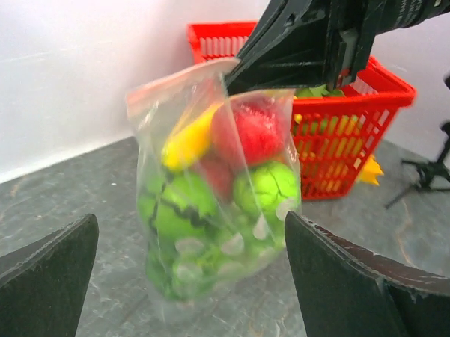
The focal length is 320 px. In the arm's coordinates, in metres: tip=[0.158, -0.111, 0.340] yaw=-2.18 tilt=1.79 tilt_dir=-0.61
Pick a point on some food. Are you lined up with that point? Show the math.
Food: at (186, 205)
Where the gripper would land if lowered straight down: below the image
Gap right in the image ≈ -0.006 m
Gap up in the image ≈ 0.117 m
Image right, in the arm's axes = (cos(yaw), sin(yaw)) = (cos(-2.18), sin(-2.18)) = (-0.572, -0.820)
Image up, in the arm's axes = (-sin(yaw), cos(yaw)) = (0.820, -0.572)
Move = gap right * image right + gap up * image up = -0.006 * (-0.572, -0.820) + 0.117 * (0.820, -0.572) = (0.099, -0.062) m
Target = tip + move = (0.158, -0.111) + (0.099, -0.062) = (0.257, -0.173) m
Length of the move = sqrt(0.099^2 + (-0.062)^2) = 0.117 m
Lined up (within 0.02 m)? 0.117 >= 0.02, so no
